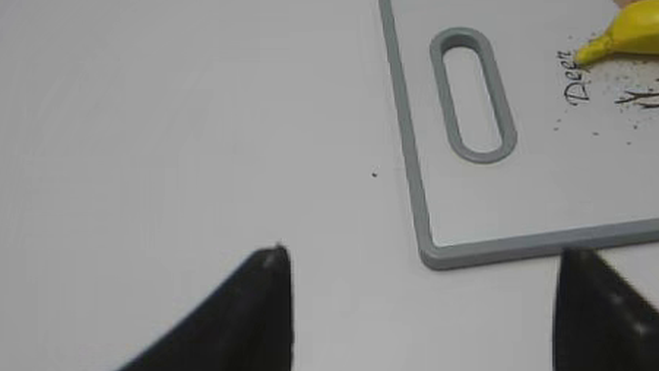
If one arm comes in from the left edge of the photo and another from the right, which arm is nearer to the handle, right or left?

right

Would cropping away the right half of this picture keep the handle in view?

no

